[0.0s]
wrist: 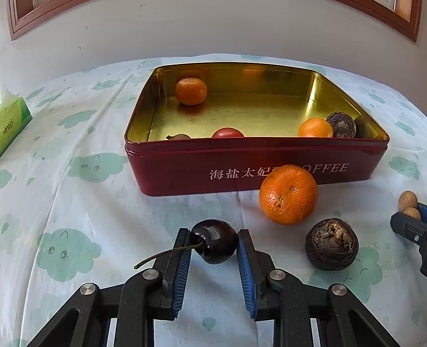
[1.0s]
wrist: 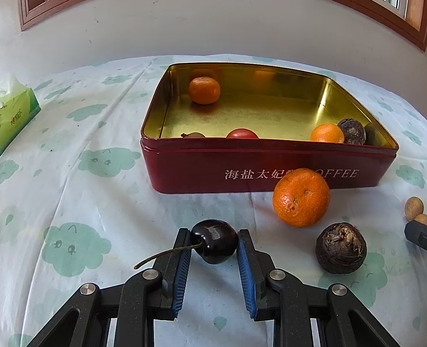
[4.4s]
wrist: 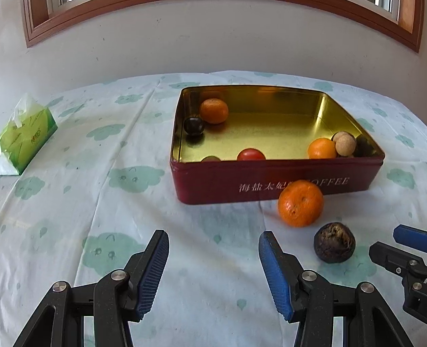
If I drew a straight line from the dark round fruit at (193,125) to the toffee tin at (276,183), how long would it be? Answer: 5.4 inches
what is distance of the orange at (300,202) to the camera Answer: 6.3 inches
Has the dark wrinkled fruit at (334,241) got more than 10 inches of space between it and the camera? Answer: No
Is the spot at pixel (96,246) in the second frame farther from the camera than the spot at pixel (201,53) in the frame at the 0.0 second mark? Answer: No
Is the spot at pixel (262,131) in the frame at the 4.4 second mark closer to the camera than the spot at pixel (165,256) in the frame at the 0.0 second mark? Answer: No
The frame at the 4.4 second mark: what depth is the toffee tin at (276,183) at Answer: 7.3 inches
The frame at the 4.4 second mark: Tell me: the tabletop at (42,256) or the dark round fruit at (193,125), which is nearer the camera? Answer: The tabletop
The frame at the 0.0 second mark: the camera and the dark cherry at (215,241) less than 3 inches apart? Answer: No
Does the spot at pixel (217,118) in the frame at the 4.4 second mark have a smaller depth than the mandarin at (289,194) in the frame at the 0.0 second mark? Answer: No
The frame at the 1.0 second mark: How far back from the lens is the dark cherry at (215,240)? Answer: 4.1 inches
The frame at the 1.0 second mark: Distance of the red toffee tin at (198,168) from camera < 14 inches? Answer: Yes
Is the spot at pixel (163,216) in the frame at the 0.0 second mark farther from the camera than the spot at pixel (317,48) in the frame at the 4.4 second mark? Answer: No
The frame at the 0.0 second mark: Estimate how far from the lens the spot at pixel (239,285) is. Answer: 4.5 inches
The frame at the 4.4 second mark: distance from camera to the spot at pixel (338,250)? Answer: 5.4 inches
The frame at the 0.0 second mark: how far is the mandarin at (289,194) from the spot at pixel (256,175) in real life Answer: 1.3 inches
